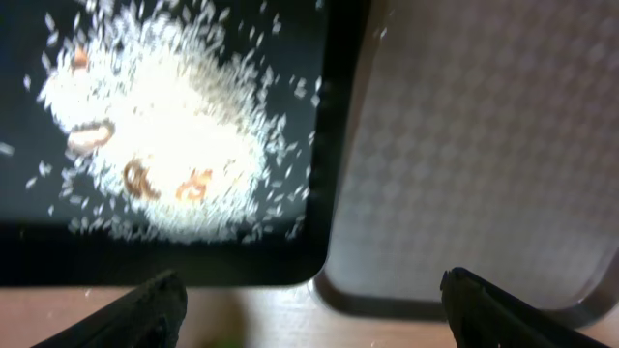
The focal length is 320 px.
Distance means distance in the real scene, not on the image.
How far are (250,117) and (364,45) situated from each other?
0.276 feet

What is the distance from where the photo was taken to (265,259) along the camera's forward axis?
0.21 meters

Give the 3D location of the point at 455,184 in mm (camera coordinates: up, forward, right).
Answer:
(-7, 237, 108)

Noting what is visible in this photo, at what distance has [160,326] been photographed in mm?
86

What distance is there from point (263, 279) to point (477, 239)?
177mm

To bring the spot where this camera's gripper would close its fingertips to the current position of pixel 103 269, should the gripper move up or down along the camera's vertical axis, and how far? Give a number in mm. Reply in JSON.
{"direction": "down", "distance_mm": 24}

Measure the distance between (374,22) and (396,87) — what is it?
0.139 feet

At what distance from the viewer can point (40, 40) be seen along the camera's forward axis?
0.551ft

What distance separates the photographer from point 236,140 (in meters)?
0.20

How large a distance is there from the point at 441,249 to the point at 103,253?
9.63 inches

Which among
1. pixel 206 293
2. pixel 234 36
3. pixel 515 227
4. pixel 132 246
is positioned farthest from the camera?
pixel 515 227

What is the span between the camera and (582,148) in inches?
9.67

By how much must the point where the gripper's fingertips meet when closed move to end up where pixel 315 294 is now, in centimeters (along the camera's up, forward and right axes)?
(-5.6, 14.0, 0.4)

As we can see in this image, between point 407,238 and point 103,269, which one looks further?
point 407,238

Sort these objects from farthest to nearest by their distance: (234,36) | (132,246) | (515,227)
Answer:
(515,227), (132,246), (234,36)

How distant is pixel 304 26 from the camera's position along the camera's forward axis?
187 millimetres

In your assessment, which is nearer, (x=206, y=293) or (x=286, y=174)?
(x=286, y=174)

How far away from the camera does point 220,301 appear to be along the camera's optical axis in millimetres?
239

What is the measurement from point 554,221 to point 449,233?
3.84 inches

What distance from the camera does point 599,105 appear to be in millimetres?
236

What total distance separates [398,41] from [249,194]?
13.9 cm

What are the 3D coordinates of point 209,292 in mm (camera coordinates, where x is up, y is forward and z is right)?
(-89, 236, -77)

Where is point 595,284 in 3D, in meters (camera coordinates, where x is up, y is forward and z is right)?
(-0.104, 0.293, 0.266)

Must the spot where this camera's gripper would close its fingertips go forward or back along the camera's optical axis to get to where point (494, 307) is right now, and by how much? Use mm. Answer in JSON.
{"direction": "back", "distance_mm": 27}

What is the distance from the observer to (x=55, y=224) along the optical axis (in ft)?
0.65

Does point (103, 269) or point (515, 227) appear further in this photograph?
point (515, 227)

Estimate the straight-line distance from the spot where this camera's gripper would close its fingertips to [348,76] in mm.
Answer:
124
